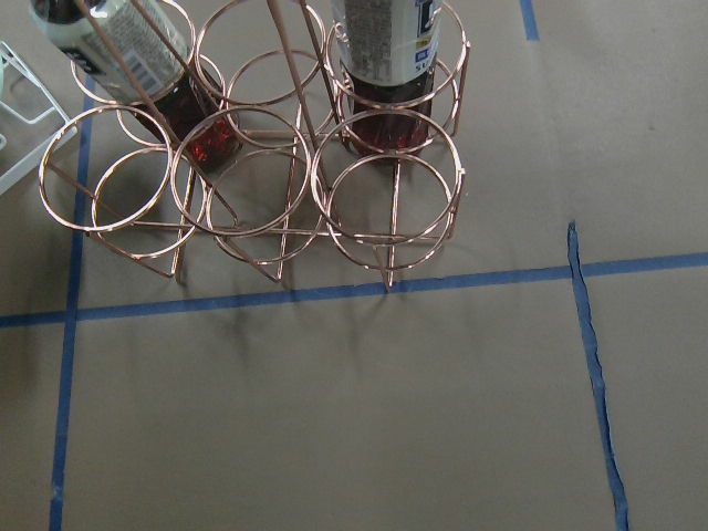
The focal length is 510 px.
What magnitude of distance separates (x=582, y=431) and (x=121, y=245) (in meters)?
0.386

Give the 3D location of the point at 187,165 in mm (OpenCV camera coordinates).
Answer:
(-145, -90, 447)

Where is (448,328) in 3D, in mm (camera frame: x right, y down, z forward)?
(70, 45, 385)

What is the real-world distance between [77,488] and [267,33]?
41.0 centimetres

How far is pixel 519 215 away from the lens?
0.402 meters

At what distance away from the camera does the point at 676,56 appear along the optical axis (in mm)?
421

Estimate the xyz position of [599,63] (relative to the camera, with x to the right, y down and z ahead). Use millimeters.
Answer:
(203, -171, 427)

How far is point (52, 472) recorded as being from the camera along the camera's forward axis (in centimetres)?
38.9

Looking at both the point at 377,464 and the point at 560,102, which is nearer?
the point at 377,464

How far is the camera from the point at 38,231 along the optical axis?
0.444 metres

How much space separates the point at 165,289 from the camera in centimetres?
41.8

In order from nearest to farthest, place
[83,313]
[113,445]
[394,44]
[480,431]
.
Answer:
[394,44] < [480,431] < [113,445] < [83,313]

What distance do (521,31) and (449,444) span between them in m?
0.347

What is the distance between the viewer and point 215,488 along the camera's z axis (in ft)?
1.226

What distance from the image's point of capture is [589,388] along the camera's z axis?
1.193 feet

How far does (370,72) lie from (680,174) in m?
0.260

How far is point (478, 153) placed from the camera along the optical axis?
1.373ft

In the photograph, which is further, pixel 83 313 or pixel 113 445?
pixel 83 313

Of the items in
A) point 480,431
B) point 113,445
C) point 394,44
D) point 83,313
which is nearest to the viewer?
point 394,44

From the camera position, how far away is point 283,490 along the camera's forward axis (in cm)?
36.8

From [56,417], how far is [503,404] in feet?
1.117

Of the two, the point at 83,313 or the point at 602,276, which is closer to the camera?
the point at 602,276

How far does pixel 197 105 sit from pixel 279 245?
0.120m
